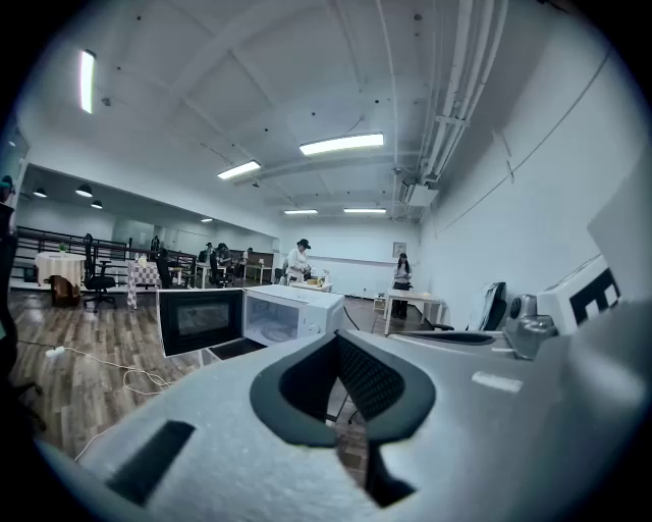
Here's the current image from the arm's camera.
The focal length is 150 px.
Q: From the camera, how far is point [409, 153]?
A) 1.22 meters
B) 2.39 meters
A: B
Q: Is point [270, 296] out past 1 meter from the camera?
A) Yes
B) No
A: B
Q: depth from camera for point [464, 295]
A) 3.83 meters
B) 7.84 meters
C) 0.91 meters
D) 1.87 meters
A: D
